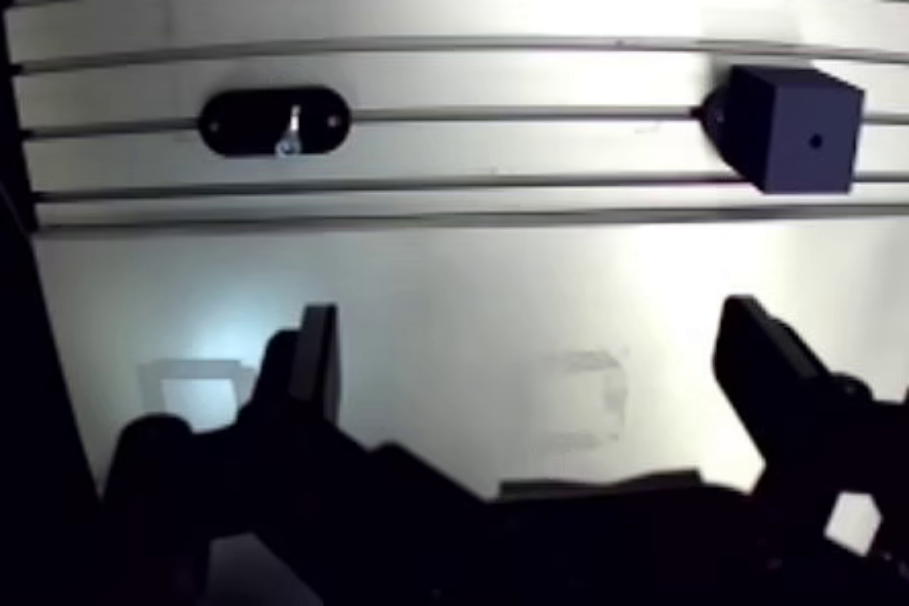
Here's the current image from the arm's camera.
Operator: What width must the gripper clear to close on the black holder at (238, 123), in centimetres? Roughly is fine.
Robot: 4cm
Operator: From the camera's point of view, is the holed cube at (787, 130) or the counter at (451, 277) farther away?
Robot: The counter
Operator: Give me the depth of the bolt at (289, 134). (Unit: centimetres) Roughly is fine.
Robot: 50cm
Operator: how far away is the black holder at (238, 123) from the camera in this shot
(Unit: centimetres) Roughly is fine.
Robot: 52cm
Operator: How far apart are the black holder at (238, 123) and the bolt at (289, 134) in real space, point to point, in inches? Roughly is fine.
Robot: 2in
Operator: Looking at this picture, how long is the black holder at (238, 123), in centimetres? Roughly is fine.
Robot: 11cm
